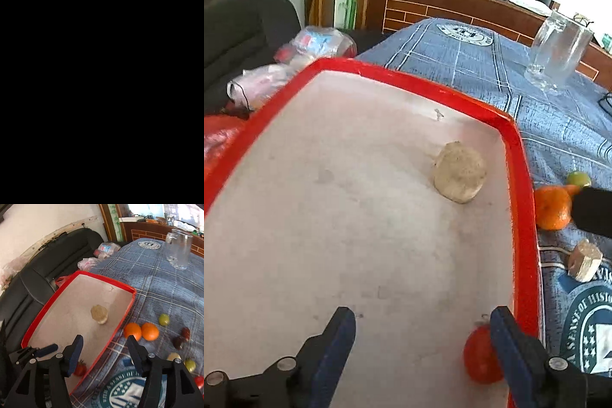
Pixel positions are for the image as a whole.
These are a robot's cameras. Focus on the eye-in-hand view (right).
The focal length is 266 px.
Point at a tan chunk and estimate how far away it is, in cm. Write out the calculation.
Location: (460, 172)
Endpoints: (435, 158), (482, 186)
Size in pixels = sqrt((482 - 435)^2 + (186 - 158)^2) = 55 px
Actual size: about 3.7 cm
Depth = focal length * actual size / size in pixels = 266 * 3.7 / 55 = 17.9 cm
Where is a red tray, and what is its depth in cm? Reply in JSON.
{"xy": [521, 219], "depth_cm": 17.6}
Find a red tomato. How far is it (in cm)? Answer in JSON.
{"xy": [481, 361], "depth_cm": 12.0}
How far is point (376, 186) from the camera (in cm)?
17.7
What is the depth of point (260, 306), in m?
0.120
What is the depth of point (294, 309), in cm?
12.6
